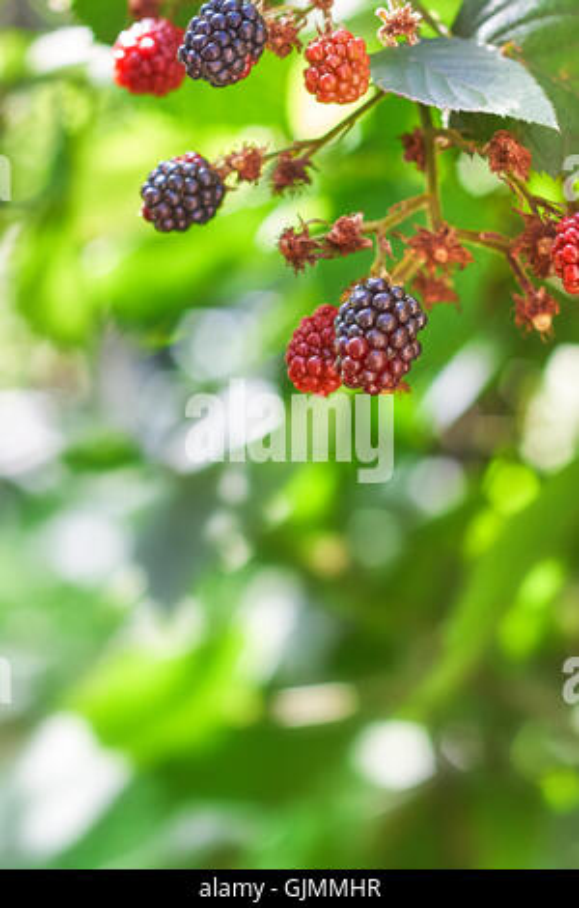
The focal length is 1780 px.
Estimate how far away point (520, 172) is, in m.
0.340
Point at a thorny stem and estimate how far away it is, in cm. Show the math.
Position in the image: (431, 169)
Opposite edges: (423, 105), (437, 228)
Size in pixels = sqrt((437 - 423)^2 + (228 - 105)^2) = 124 px
Physical size: about 2.5 cm
Depth = focal length * physical size / size in pixels = 1780 * 2.5 / 124 = 35.9 cm
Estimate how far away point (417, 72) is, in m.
0.335
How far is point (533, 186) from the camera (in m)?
0.350
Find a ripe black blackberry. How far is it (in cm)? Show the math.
Position in the image: (377, 337)
Opposite edges: (367, 393), (386, 281)
Size in pixels = sqrt((386 - 367)^2 + (393 - 281)^2) = 114 px
Physical size: about 2.1 cm
Depth = focal length * physical size / size in pixels = 1780 * 2.1 / 114 = 32.8 cm
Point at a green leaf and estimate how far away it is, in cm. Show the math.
Position in the image: (464, 80)
Opposite edges: (373, 58), (549, 101)
Size in pixels = sqrt((549 - 373)^2 + (101 - 58)^2) = 181 px
Physical size: about 3.4 cm
Depth = focal length * physical size / size in pixels = 1780 * 3.4 / 181 = 33.4 cm
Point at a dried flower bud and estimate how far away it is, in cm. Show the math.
Position in the image: (441, 250)
Opposite edges: (410, 240), (471, 261)
Size in pixels = sqrt((471 - 410)^2 + (261 - 240)^2) = 65 px
Physical size: about 1.3 cm
Depth = focal length * physical size / size in pixels = 1780 * 1.3 / 65 = 35.6 cm
